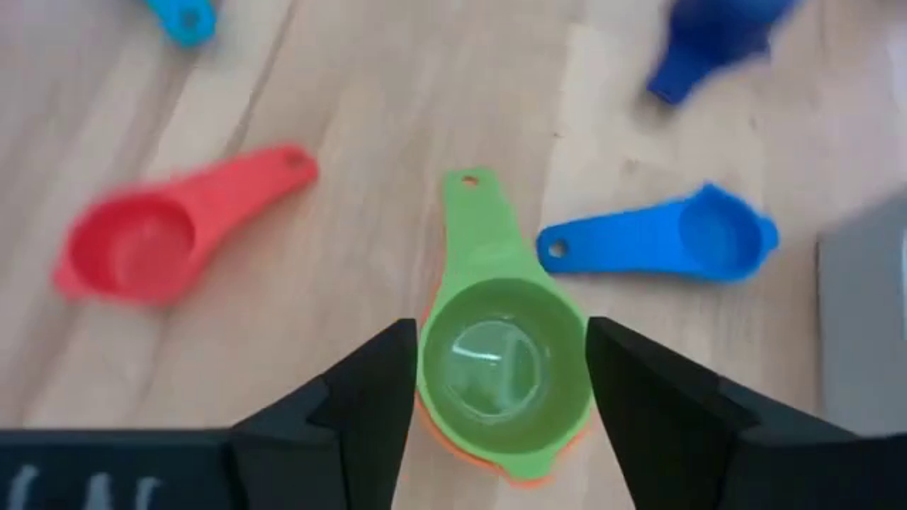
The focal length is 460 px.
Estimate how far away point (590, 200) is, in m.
0.28
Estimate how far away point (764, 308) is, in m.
0.27
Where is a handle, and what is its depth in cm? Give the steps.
Position in the image: (486, 245)
Edge pixels: (446, 220), (515, 217)
Apparent size = √((515 − 446)² + (220 − 217)²) = 69 px
Actual size ≈ 3.3 cm
Depth = focal length × actual size ÷ apparent size = 460 × 3.3 ÷ 69 = 22.0 cm
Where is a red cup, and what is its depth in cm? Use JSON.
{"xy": [146, 235], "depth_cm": 24.4}
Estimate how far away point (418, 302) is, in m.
0.26
